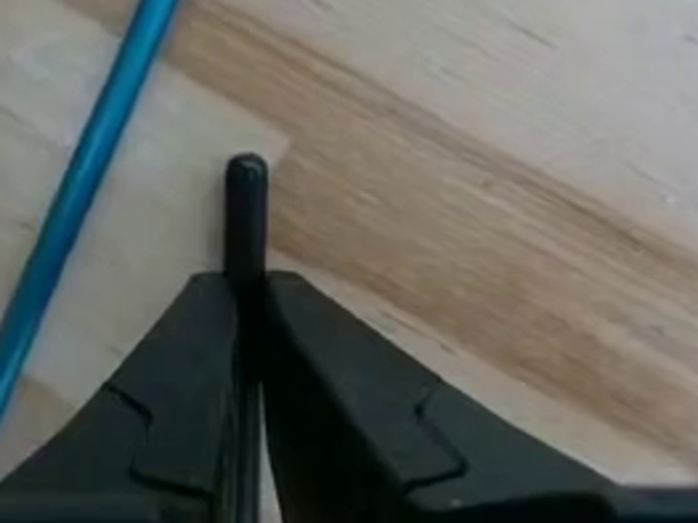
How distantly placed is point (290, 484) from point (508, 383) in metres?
0.037

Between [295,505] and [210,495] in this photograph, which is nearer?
[210,495]

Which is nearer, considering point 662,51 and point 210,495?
point 210,495

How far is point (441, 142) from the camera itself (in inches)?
4.39

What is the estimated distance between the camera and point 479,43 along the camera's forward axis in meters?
0.110

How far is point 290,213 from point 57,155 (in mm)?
30

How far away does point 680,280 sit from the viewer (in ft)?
0.392

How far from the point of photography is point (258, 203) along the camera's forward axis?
108 millimetres

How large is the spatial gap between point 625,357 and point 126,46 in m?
0.075

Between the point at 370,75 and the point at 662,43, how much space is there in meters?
0.036

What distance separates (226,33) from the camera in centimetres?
10.5

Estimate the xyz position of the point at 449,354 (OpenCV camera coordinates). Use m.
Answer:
(0.012, 0.012, 0.116)

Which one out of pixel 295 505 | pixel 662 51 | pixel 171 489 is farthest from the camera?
pixel 662 51

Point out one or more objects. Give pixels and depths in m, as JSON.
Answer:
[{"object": "dark brush", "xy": [245, 208], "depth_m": 0.108}, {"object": "blue brush", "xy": [120, 102], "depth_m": 0.103}]

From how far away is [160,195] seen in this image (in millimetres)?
107

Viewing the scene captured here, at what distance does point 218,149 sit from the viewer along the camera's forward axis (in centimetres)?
10.7

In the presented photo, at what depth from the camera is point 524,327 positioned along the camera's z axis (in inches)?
4.62

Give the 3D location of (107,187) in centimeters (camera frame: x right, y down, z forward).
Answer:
(-3.1, -0.9, 10.6)
